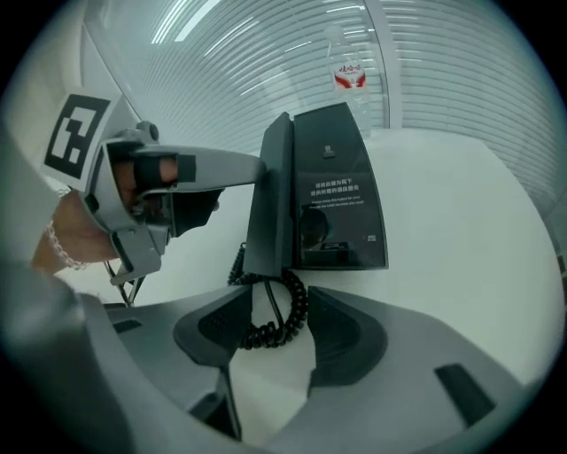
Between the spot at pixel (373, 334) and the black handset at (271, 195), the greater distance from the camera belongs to the black handset at (271, 195).
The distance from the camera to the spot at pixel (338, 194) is 0.108 m.
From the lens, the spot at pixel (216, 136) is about 0.489 m away.
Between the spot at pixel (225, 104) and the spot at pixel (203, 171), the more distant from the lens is the spot at pixel (225, 104).
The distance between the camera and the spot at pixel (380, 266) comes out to 0.082 m.
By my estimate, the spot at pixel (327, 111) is 0.134 m from the camera.
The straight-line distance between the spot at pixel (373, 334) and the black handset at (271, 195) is 0.116 m.
